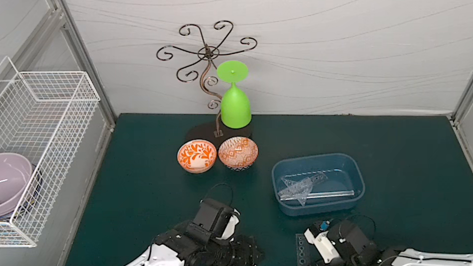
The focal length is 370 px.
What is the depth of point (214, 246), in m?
0.71
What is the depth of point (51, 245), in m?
0.94
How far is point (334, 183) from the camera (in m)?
1.09
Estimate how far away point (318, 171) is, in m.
1.09
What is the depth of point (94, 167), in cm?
116.4
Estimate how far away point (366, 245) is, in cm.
71.3
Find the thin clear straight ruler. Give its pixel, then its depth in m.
(300, 195), 1.024 m
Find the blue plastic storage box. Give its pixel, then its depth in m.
(307, 184), 1.052 m
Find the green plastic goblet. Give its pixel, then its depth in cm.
(235, 109), 94.0 cm
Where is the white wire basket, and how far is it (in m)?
(29, 129), 0.770 m
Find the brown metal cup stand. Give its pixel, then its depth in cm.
(215, 130), 115.5 cm
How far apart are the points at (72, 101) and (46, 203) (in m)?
0.20
